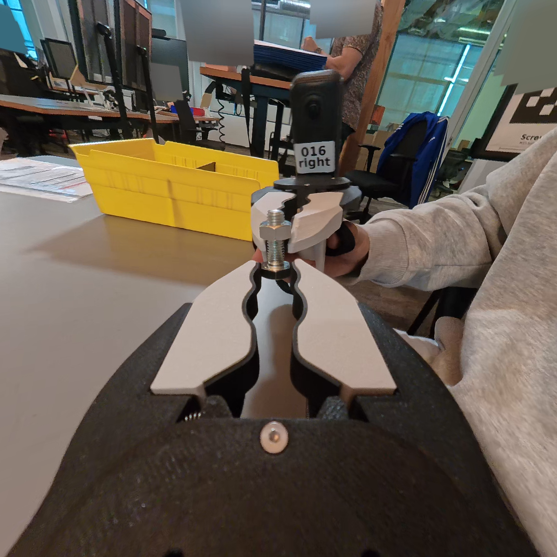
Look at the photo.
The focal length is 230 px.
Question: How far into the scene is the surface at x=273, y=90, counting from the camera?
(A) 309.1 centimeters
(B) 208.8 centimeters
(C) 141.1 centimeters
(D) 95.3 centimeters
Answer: (C)

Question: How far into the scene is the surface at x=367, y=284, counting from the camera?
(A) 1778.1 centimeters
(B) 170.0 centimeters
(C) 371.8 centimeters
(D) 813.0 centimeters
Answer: (B)

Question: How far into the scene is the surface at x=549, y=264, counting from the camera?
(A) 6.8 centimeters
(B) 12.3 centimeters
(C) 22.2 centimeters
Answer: (C)

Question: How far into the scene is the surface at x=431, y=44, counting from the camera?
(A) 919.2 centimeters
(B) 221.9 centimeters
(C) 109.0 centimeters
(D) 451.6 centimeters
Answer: (D)

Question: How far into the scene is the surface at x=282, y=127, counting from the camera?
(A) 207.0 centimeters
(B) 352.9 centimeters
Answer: (B)

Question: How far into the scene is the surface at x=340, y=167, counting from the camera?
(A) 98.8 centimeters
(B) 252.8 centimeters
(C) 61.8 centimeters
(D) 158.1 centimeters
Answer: (B)

